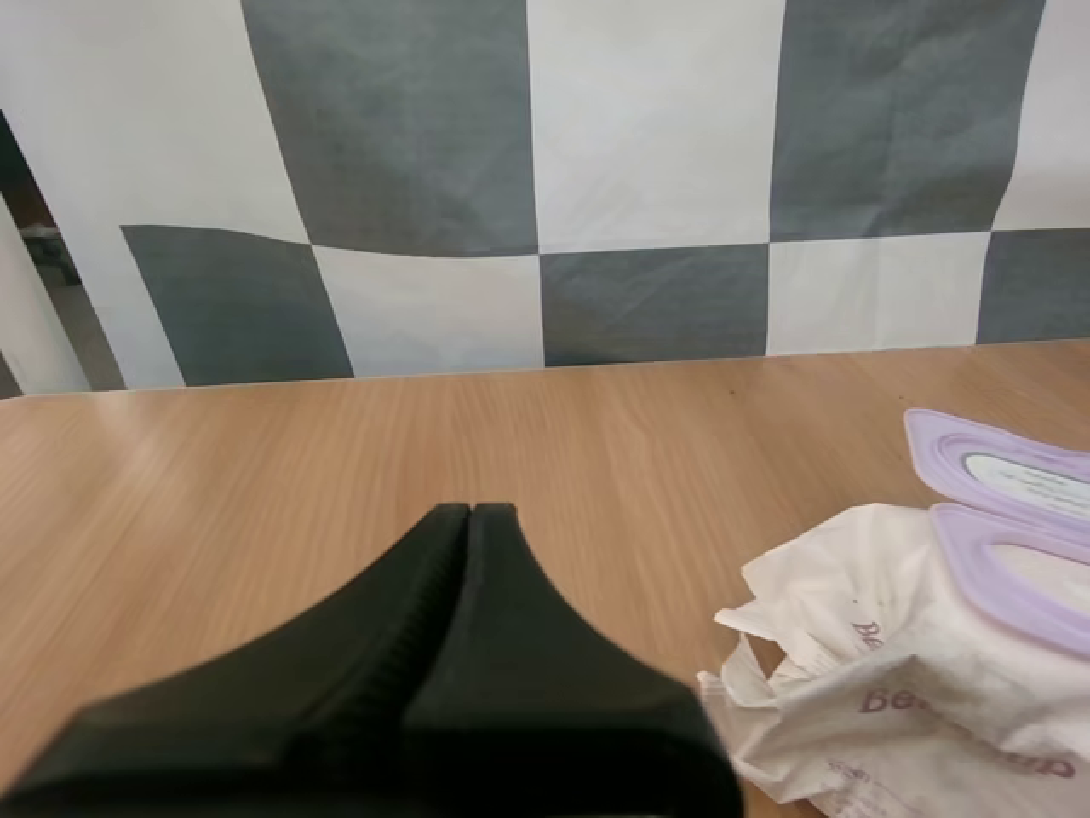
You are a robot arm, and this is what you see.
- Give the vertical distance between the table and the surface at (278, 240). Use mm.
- It's 87 millimetres up.
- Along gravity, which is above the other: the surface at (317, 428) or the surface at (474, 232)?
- It's the surface at (474, 232).
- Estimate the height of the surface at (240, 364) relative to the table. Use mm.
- It's 0 millimetres up.
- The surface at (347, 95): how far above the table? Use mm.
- It's 170 millimetres up.
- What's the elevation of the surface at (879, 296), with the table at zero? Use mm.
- Its height is 36 millimetres.
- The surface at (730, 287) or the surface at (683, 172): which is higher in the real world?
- It's the surface at (683, 172).
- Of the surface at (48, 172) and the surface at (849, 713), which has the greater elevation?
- The surface at (48, 172) is higher.
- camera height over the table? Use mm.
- It's 226 millimetres up.
